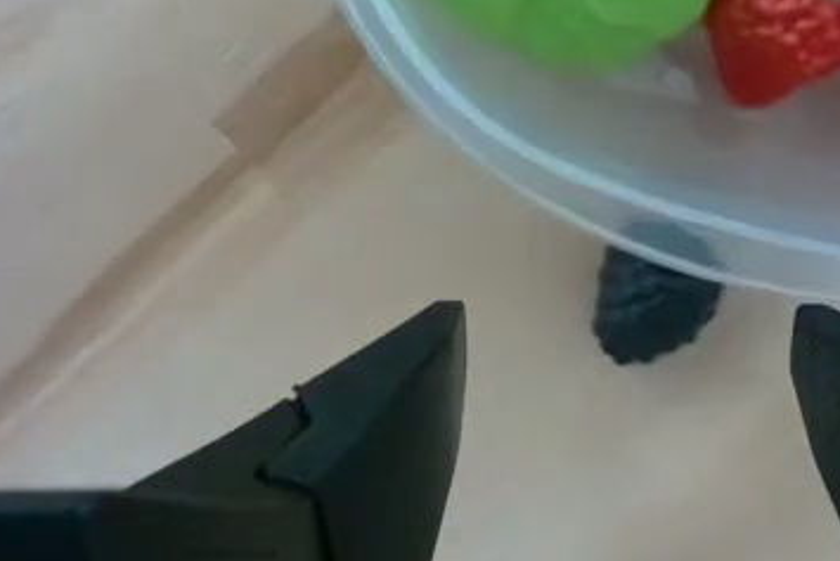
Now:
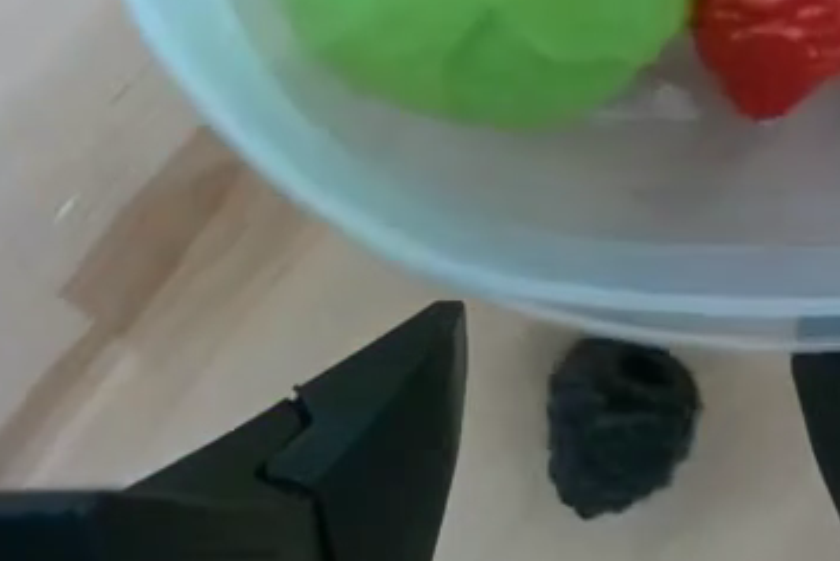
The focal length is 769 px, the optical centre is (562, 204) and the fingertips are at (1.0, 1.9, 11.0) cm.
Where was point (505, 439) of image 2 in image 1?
[562, 295]
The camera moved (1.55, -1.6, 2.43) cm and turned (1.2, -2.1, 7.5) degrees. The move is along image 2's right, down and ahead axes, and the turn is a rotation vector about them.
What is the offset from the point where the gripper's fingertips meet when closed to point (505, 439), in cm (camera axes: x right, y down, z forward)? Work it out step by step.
Match in image 1: (562, 295)
Lens distortion: small
Without the rotation = (562, 295) rotated by (-1.2, 2.1, -7.5) degrees = (603, 309)
Shift in y = 309 - 439 = -130 px
Pixels from centre = 309 - 204 = 105 px
Depth = (focal length * move down - pixels from centre * move ahead) / shift = (769 * (-1.6) - 105 * 2.43) / (-130) = (-1230.4 - 255.15) / (-130) = -1485.55 / (-130) = 11.4 cm
Right of the camera = (x - centre x) * depth / focal length = (505 - 562) * 11.4 / 769 = -0.8 cm
Down from the camera = (y - centre y) * depth / focal length = (439 - 204) * 11.4 / 769 = 3.5 cm
From the fingertips = (right, down, depth) - fingertips = (-0.8, 3.5, 11.4) - (1.0, 1.9, 11.0) = (-1.8, 1.6, 0.4) cm
If I closed now, would that point be between the fingertips? maybe
